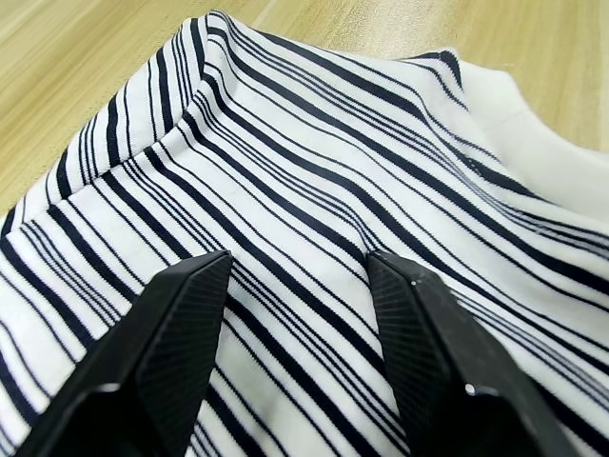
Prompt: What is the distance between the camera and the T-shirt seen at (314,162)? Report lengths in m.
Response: 0.118 m.

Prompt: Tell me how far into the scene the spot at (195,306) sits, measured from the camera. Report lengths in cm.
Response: 7.1 cm.

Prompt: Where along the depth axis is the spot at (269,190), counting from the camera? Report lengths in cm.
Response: 11.4 cm.

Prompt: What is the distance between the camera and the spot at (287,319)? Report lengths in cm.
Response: 9.2 cm.

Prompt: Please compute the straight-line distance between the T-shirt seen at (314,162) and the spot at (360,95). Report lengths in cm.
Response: 3.7 cm.

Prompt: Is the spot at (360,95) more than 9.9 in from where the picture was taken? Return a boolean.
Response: False

